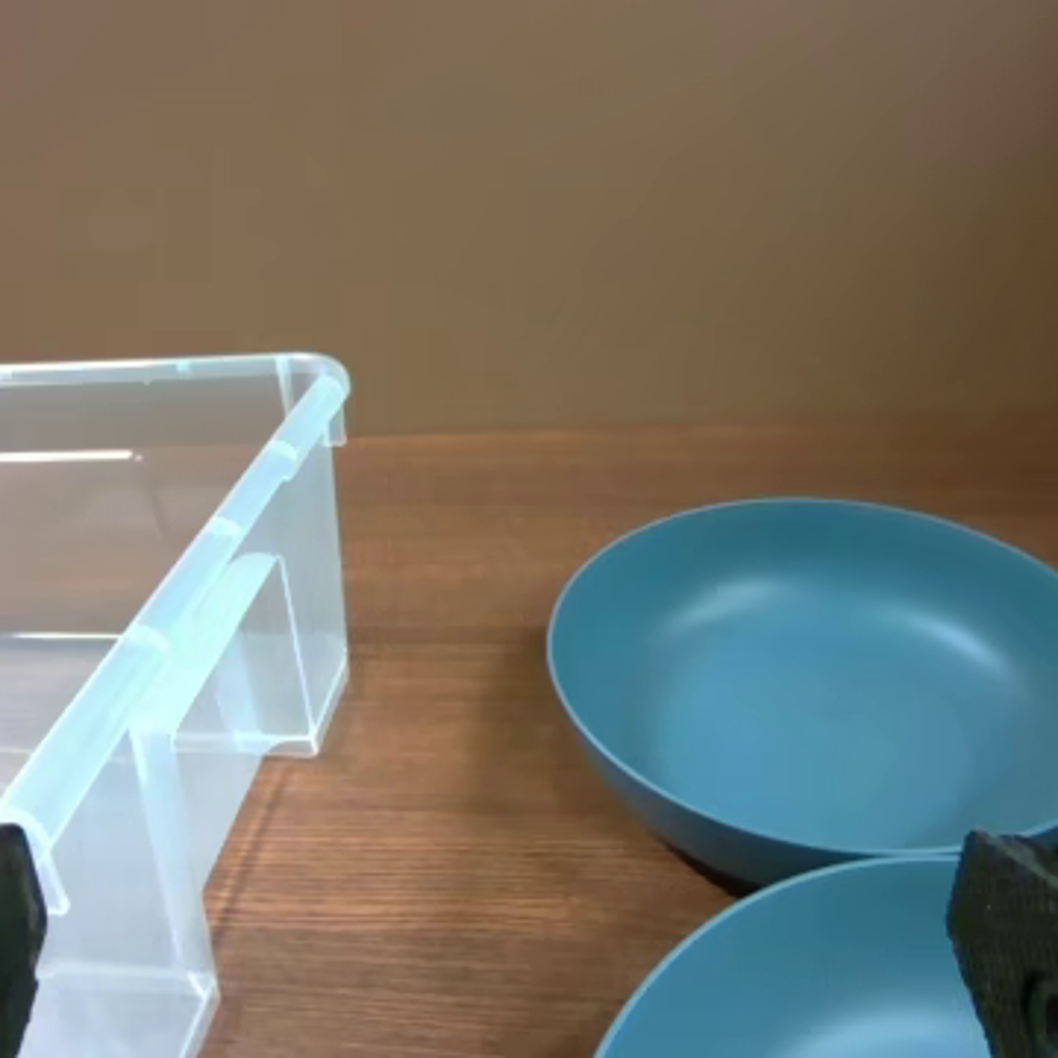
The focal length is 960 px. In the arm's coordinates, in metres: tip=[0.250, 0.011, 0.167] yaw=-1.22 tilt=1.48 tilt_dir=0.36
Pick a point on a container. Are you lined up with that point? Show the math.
Container: at (63, 518)
Spot straight below the gripper: below the image
Gap right in the image ~ -0.211 m
Gap up in the image ~ 0.293 m
Image right, in the arm's axes = (cos(yaw), sin(yaw)) = (cos(-1.22), sin(-1.22)) = (0.344, -0.939)
Image up, in the arm's axes = (-sin(yaw), cos(yaw)) = (0.939, 0.344)
Move = gap right * image right + gap up * image up = -0.211 * (0.344, -0.939) + 0.293 * (0.939, 0.344) = (0.203, 0.299) m
Target = tip + move = (0.250, 0.011) + (0.203, 0.299) = (0.453, 0.310) m
Length of the move = sqrt(0.203**2 + 0.299**2) = 0.361 m
Lined up (within 0.02 m)? 0.361 >= 0.02, so no
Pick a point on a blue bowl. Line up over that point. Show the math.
Blue bowl: at (853, 689)
Spot straight below the gripper: below the image
Gap right in the image ~ 0.120 m
Gap up in the image ~ 0.234 m
Image right, in the arm's axes = (cos(yaw), sin(yaw)) = (cos(-1.22), sin(-1.22)) = (0.344, -0.939)
Image up, in the arm's axes = (-sin(yaw), cos(yaw)) = (0.939, 0.344)
Move = gap right * image right + gap up * image up = 0.120 * (0.344, -0.939) + 0.234 * (0.939, 0.344) = (0.261, -0.032) m
Target = tip + move = (0.250, 0.011) + (0.261, -0.032) = (0.511, -0.021) m
Length of the move = sqrt(0.261**2 + (-0.032)**2) = 0.263 m
Lined up before moving (within 0.02 m)? 0.263 >= 0.02, so no
